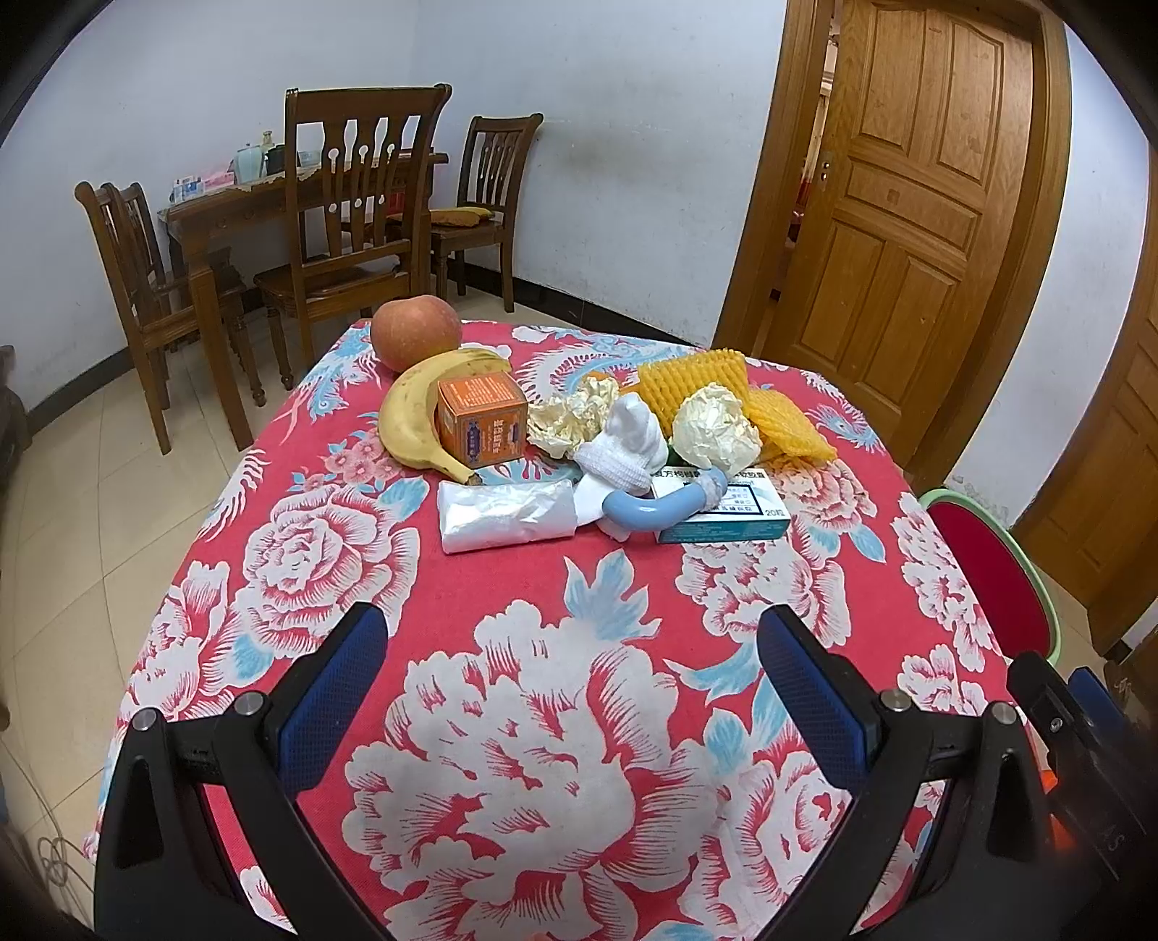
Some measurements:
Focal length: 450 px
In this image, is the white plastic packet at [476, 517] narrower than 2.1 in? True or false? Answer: True
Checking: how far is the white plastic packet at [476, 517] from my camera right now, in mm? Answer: Approximately 224 mm
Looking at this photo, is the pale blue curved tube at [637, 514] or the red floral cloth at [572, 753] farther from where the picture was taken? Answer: The pale blue curved tube
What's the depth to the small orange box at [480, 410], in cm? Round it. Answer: Approximately 26 cm
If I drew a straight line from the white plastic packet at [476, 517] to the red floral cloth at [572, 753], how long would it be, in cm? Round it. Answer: Approximately 12 cm
